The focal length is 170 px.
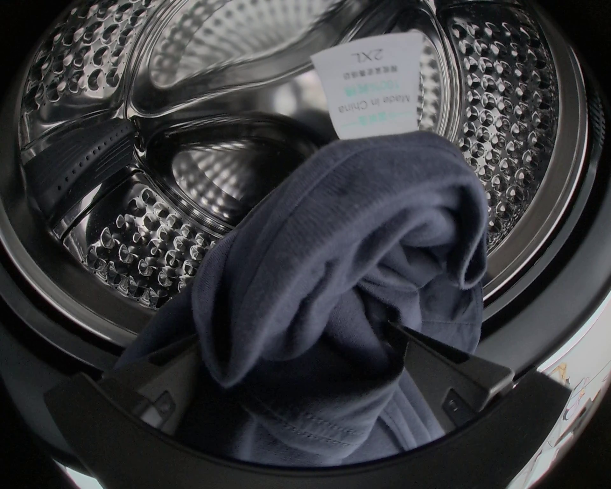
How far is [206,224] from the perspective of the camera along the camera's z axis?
236 millimetres

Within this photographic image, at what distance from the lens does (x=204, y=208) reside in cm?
23.9

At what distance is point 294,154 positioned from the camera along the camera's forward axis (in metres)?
0.211
